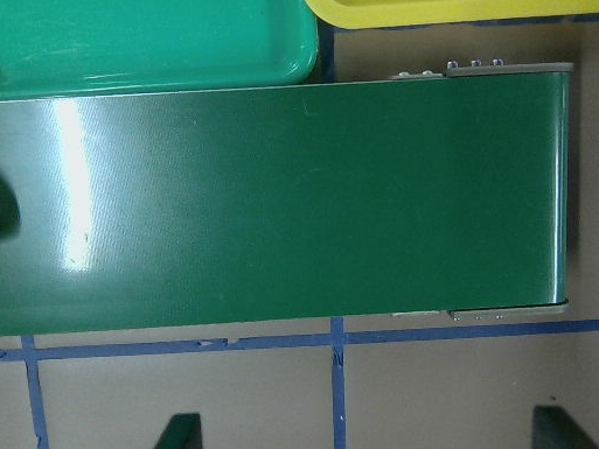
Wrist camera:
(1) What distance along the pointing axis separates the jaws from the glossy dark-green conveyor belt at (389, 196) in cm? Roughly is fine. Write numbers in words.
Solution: Nineteen centimetres.
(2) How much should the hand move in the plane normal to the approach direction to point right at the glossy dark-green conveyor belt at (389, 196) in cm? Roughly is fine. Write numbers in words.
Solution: Three centimetres to the right / six centimetres up.
